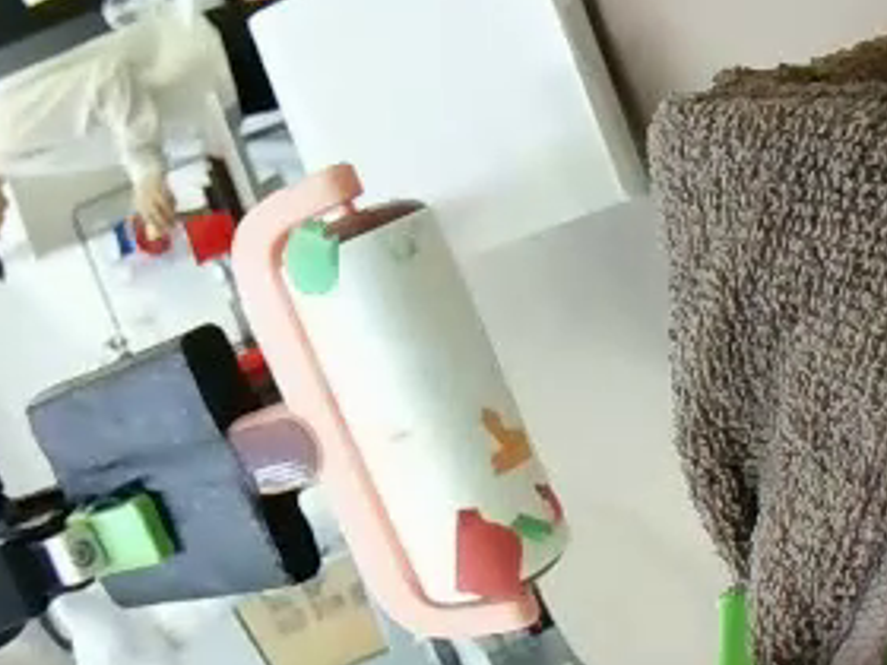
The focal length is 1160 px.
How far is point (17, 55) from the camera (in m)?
4.981
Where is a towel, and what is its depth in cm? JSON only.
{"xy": [885, 441], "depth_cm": 11.5}
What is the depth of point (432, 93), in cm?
36.9
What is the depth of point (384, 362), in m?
0.272
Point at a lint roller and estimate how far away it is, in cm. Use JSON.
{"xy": [362, 315], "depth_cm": 27.1}
